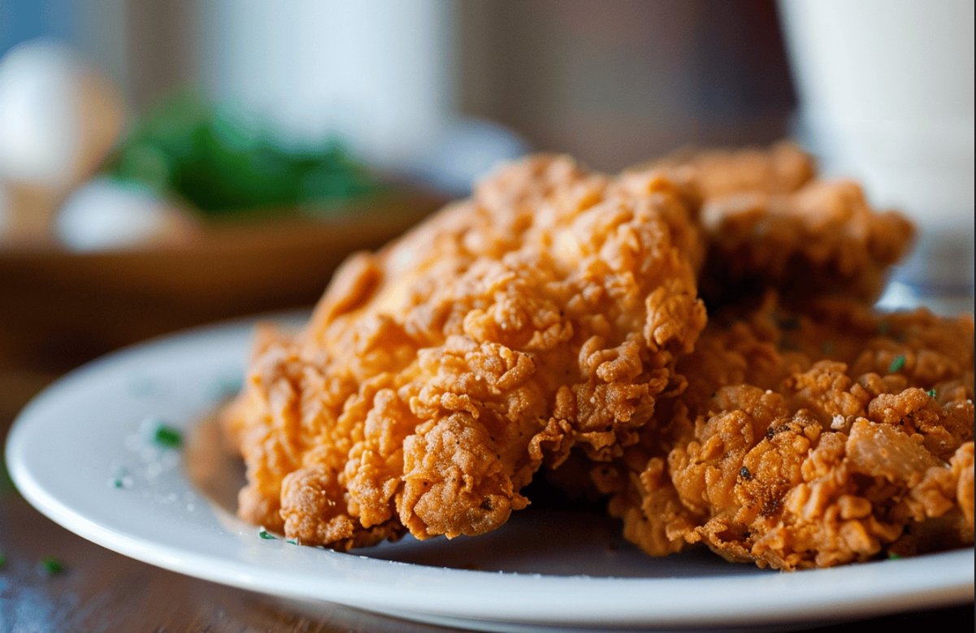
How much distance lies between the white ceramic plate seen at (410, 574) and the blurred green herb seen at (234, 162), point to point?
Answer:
39 centimetres.
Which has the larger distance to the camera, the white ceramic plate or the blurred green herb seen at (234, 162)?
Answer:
The blurred green herb.
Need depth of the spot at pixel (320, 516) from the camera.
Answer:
33 centimetres.
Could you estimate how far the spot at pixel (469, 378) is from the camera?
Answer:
33 centimetres.
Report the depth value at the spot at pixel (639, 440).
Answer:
34 centimetres.
